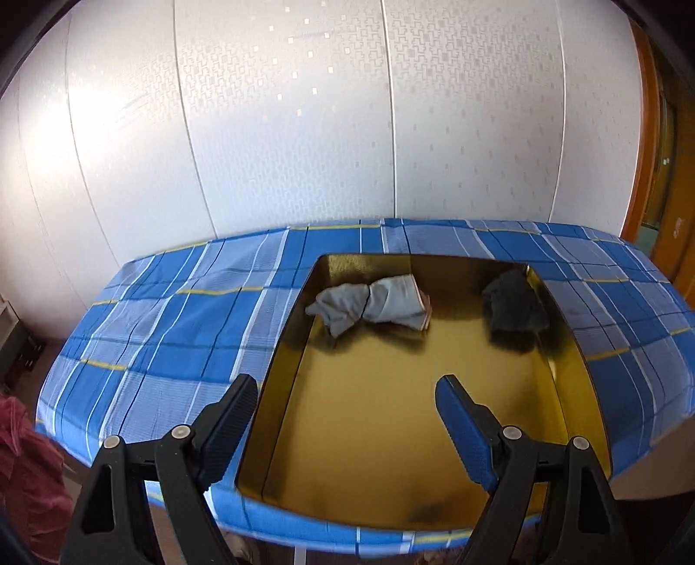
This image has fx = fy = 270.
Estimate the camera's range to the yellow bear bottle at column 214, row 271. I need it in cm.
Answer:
No yellow bear bottle in view
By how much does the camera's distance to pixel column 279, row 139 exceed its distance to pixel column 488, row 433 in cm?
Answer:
33 centimetres
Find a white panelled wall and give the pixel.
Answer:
column 304, row 130
